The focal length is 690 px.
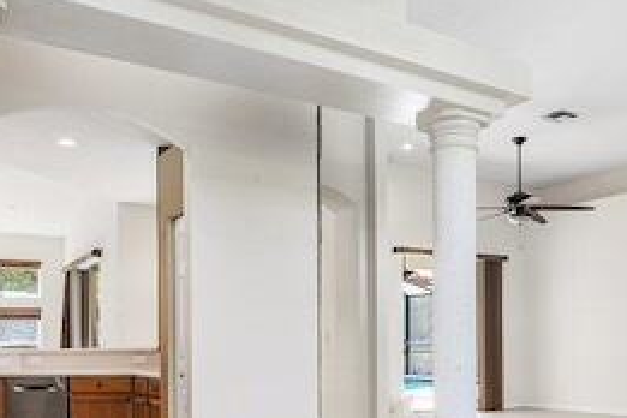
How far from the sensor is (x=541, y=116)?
7.68 metres

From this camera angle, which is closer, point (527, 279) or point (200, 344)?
point (200, 344)

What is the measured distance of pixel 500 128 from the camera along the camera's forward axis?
8.12 meters

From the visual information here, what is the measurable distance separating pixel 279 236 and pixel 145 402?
2.18 metres

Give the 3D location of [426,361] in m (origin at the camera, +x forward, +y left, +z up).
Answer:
(16.49, -2.80, -3.76)

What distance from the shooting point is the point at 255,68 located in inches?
135

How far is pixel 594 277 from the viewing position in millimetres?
9616

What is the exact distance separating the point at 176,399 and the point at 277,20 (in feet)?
9.90

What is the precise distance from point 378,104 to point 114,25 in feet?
4.69

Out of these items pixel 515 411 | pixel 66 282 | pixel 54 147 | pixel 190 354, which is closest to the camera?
pixel 190 354

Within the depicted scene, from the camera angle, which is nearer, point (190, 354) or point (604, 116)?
point (190, 354)

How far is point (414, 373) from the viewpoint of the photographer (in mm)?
16427

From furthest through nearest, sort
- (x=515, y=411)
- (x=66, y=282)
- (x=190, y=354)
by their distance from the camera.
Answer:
(x=66, y=282)
(x=515, y=411)
(x=190, y=354)

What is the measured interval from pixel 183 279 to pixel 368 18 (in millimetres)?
2322

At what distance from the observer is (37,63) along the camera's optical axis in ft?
14.4

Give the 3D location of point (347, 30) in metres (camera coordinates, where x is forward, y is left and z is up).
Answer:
(3.37, -0.18, 0.80)

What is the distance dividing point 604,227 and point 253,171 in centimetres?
663

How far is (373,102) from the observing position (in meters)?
3.86

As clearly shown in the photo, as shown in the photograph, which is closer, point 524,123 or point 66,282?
point 524,123

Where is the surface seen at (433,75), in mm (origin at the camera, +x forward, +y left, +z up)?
(3706, -648, 679)

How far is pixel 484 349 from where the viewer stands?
1026 cm

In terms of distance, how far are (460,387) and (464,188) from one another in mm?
1155

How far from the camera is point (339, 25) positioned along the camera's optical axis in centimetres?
335
